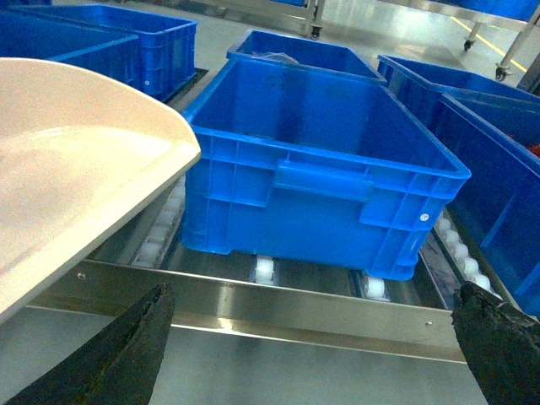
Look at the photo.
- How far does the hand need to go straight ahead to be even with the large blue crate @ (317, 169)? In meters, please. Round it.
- Around 0.25 m forward.
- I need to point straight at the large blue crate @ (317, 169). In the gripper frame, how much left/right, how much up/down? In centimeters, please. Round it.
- You'd move 3 cm right and 7 cm down.
